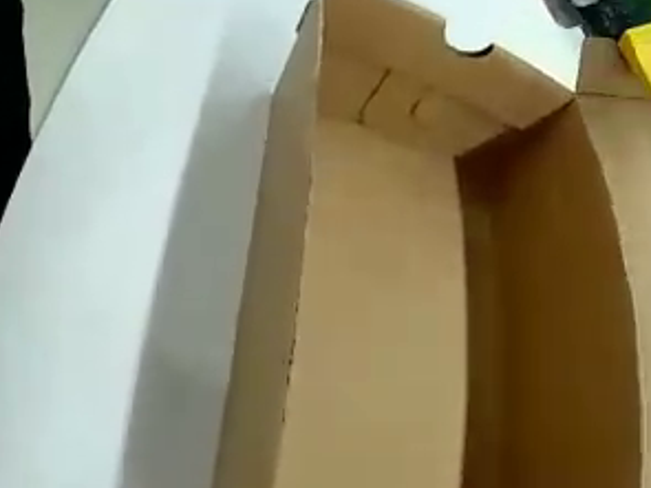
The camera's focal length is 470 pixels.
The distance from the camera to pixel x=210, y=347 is 189mm.
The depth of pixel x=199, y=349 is 186mm.
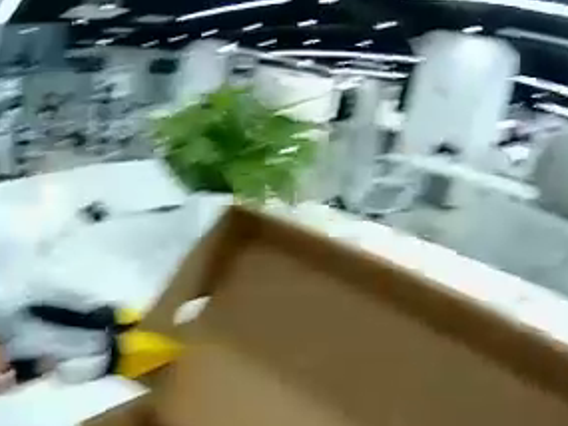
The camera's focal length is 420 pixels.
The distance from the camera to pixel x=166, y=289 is 307mm.
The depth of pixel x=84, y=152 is 5321mm.
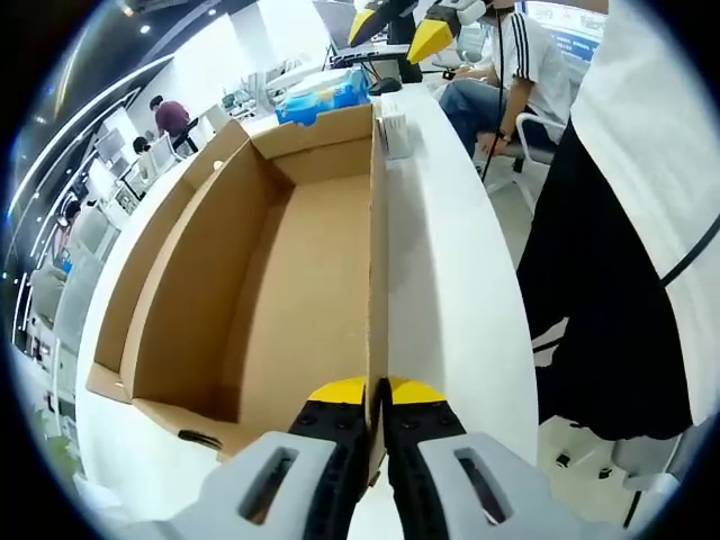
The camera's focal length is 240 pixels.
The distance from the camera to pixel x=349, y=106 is 219mm.
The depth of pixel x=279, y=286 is 210mm.
